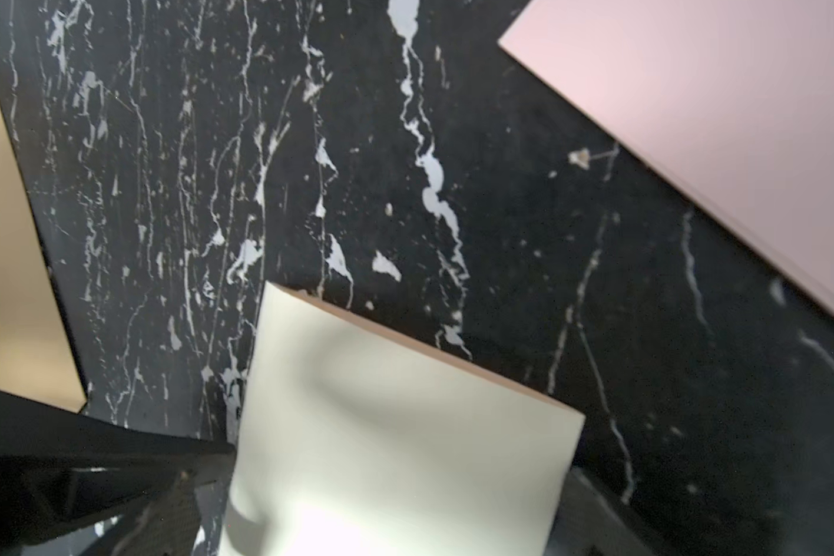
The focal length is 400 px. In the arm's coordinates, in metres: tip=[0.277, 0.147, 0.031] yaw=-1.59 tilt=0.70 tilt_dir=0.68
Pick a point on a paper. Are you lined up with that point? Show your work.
Paper: at (403, 459)
Going straight down, the gripper lands at: (415, 459)
Offset right in the picture ≈ -0.004 m
Offset up in the picture ≈ -0.001 m
Picture right, in the arm's axes = (cos(yaw), sin(yaw)) = (cos(-1.59), sin(-1.59)) = (-0.019, -1.000)
Picture up, in the arm's axes = (-sin(yaw), cos(yaw)) = (1.000, -0.019)
Move = offset right × picture right + offset up × picture up = -0.004 × (-0.019, -1.000) + (-0.001) × (1.000, -0.019) = (-0.001, 0.004) m
New position = tip + move = (0.277, 0.147) + (-0.001, 0.004) = (0.276, 0.151) m
Length of the move = √((-0.001)² + 0.004²) = 0.004 m
Lined up (within 0.02 m)? 0.004 < 0.02, so yes
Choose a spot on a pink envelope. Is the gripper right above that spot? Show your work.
Pink envelope: at (752, 40)
Going straight down, the gripper lands at: (415, 459)
Offset right in the picture ≈ 0.076 m
Offset up in the picture ≈ 0.093 m
Picture right, in the arm's axes = (cos(yaw), sin(yaw)) = (cos(-1.59), sin(-1.59)) = (-0.019, -1.000)
Picture up, in the arm's axes = (-sin(yaw), cos(yaw)) = (1.000, -0.019)
Move = offset right × picture right + offset up × picture up = 0.076 × (-0.019, -1.000) + 0.093 × (1.000, -0.019) = (0.092, -0.078) m
New position = tip + move = (0.277, 0.147) + (0.092, -0.078) = (0.369, 0.069) m
Length of the move = √(0.092² + (-0.078)²) = 0.121 m
Lined up (within 0.02 m)? 0.121 ≥ 0.02, so no
